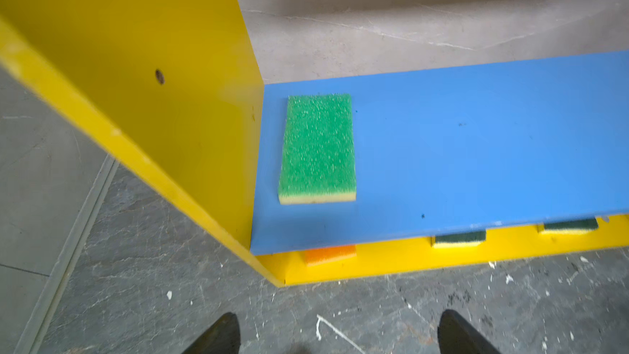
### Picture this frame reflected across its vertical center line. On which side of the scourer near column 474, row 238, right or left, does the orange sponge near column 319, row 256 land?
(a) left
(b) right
b

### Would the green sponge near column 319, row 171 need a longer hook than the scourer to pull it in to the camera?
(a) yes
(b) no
b

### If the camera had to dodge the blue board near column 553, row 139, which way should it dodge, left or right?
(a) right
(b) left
b

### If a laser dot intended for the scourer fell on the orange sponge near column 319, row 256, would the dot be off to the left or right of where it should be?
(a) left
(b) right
a

